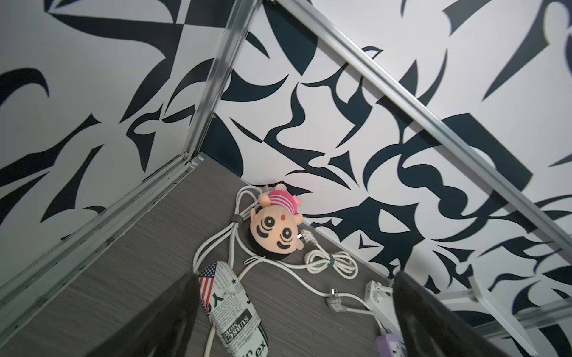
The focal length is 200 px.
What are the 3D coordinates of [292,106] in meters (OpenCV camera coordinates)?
(0.002, -0.147, 0.477)

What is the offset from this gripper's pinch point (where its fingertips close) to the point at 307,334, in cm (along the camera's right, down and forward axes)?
(3.2, 25.4, 30.3)

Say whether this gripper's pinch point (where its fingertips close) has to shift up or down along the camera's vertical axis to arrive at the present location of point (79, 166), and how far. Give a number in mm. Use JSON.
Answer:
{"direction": "up", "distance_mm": 57}

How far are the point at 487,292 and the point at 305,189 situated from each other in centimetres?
47.5

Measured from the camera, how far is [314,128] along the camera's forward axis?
0.497 m

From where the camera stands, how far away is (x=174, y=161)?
0.489m

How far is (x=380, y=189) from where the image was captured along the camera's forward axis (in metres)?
0.559

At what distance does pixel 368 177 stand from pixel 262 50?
1.285 feet

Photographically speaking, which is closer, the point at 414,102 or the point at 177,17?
the point at 177,17

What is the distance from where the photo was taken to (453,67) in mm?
388

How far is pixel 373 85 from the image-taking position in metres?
0.432

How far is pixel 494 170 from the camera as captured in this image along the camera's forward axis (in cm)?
46.1

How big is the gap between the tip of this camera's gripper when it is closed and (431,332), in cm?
5.5

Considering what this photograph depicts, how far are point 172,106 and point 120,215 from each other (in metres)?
0.204

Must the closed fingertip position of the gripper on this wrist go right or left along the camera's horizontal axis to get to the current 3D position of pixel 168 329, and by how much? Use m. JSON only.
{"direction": "left", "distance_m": 0.047}

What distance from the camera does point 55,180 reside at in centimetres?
24.0

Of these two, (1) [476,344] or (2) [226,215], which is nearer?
(1) [476,344]

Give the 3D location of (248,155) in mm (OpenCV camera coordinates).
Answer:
(-118, -43, 559)

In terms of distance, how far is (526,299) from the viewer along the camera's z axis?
684 millimetres

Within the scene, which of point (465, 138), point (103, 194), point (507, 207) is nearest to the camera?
point (103, 194)

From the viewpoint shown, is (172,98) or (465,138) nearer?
(172,98)

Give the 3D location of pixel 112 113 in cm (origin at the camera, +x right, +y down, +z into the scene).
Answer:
(-23.4, -7.2, 26.1)

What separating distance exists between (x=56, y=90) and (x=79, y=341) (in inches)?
10.47

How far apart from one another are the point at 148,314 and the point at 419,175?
0.599m

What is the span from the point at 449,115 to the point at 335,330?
1.652 ft

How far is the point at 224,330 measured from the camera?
0.963 ft

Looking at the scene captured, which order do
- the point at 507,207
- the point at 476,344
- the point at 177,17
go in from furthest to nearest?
1. the point at 507,207
2. the point at 177,17
3. the point at 476,344
